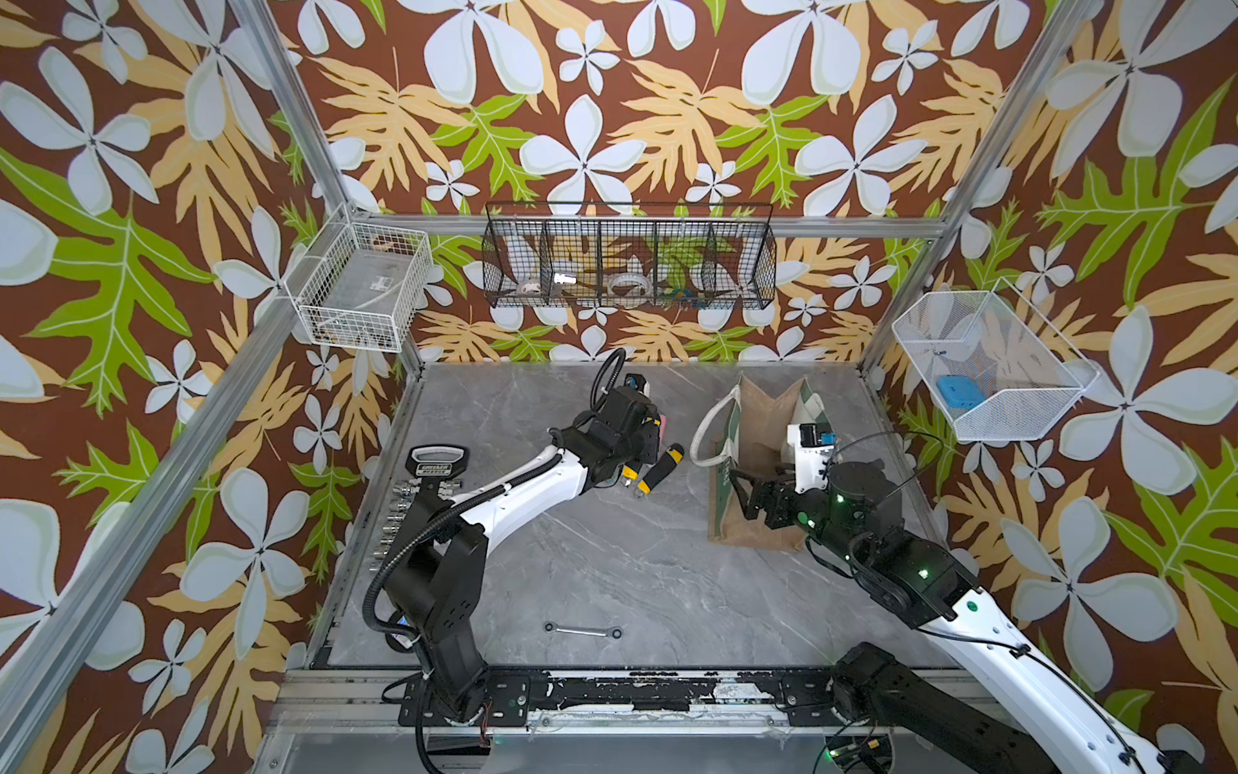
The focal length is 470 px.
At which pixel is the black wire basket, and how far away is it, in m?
(667, 254), 0.979 m
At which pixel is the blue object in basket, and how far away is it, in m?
(959, 392), 0.818 m
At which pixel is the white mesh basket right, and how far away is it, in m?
(995, 368), 0.833 m
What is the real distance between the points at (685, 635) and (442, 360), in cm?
89.8
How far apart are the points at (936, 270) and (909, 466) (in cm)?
43.6
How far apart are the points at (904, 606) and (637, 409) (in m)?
0.387
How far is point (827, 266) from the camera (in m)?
1.036
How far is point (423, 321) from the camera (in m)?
1.147
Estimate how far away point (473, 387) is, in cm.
118.0
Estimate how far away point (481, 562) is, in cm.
46.8
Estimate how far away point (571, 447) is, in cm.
63.2
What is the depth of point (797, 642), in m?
0.817
